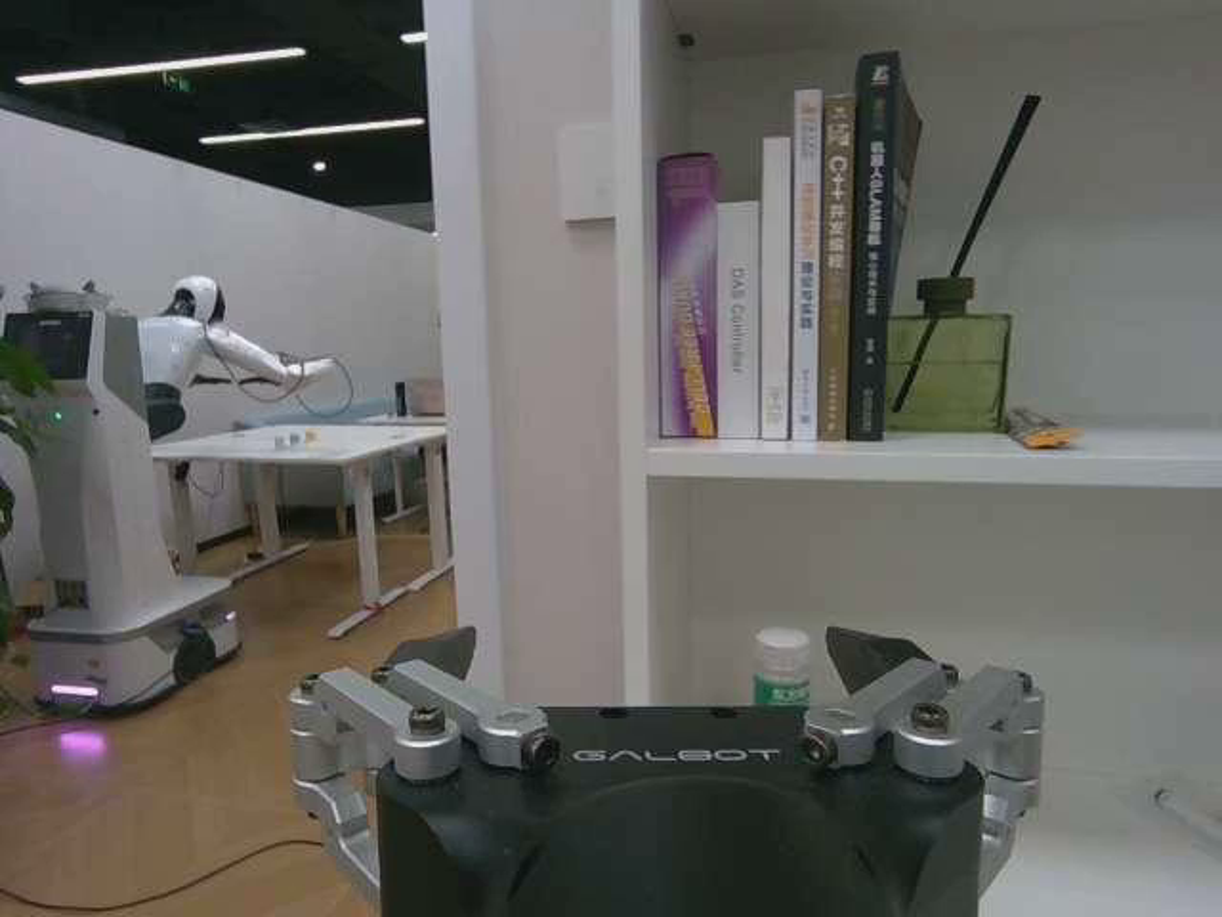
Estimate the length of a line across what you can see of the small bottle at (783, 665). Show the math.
Actual size ~ 3.7 cm
Edges: (757, 665), (808, 665)
Size in the image = 808 - 757 = 51 px
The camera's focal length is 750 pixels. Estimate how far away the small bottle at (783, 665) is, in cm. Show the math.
Distance = focal length * actual size / size in the image = 750 * 3.7 / 51 = 54.4 cm
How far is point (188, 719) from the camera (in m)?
2.348
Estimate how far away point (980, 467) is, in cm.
46.9
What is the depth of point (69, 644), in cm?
229.2
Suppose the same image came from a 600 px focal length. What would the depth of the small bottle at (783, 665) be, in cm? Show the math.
Distance = focal length * actual size / size in the image = 600 * 3.7 / 51 = 43.5 cm
